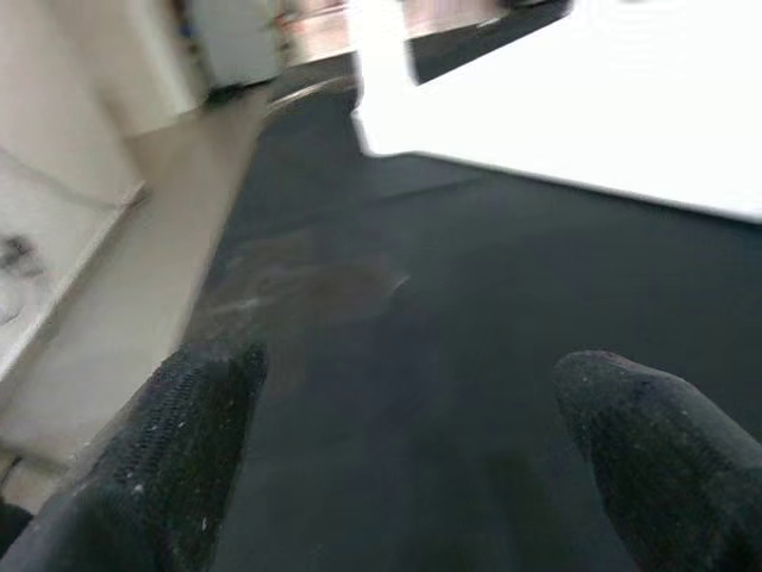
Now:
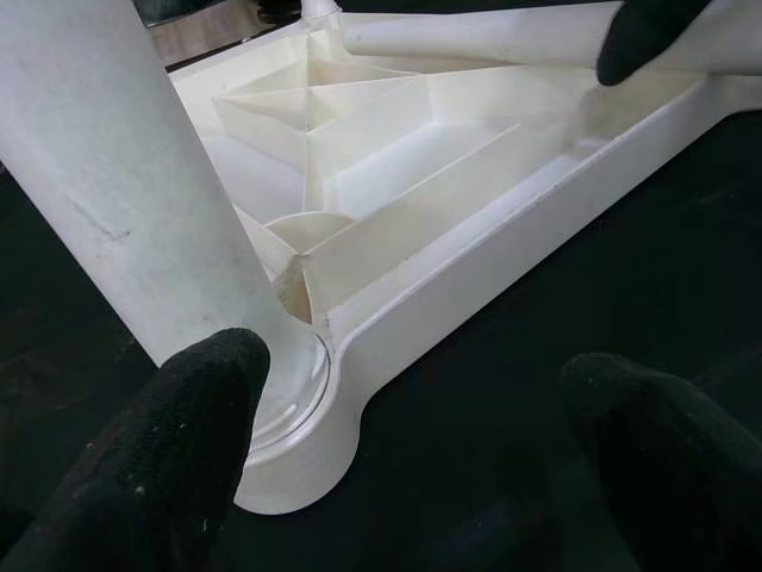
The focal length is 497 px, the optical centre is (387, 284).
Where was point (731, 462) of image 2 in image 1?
on the gripper
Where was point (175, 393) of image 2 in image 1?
on the gripper
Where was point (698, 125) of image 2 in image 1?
out of view
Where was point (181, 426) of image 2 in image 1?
on the gripper
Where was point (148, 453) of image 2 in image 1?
on the gripper
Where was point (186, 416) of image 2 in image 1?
on the gripper
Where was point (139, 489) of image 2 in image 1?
on the gripper
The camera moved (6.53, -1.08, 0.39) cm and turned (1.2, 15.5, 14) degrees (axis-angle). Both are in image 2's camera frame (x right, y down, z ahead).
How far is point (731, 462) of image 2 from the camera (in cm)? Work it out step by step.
Same point in image 1: it moves with the camera, so can't triangulate
Estimated depth ≈ 6.2 cm
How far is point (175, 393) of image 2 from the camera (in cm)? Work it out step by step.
Same point in image 1: it moves with the camera, so can't triangulate
Estimated depth ≈ 7.1 cm
